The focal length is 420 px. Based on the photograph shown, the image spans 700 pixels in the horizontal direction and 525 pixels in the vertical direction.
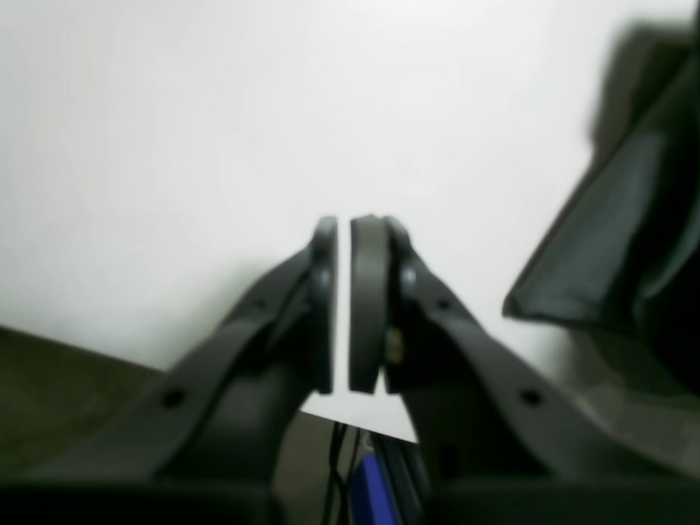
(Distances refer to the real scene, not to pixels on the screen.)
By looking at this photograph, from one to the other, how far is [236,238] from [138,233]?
0.037 m

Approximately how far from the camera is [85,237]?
0.164 m

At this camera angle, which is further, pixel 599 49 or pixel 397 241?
pixel 599 49

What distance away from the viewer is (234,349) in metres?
0.074

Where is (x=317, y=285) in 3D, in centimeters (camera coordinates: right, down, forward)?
(-0.8, 0.5, 9.8)

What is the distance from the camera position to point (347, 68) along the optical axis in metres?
0.153

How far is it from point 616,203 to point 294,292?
5.71 inches

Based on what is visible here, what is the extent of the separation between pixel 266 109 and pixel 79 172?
2.84 inches

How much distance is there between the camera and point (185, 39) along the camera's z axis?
0.475 ft

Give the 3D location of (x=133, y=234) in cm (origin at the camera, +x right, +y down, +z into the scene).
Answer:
(-8.5, -1.1, 16.6)

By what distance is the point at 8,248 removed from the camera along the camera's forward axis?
0.534 feet

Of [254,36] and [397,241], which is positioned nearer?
[397,241]

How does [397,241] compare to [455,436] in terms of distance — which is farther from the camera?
[397,241]

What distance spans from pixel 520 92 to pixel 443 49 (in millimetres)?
35

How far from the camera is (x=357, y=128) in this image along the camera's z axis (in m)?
0.161

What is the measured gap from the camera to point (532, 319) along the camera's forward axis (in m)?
0.198

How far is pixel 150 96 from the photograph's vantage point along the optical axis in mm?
150
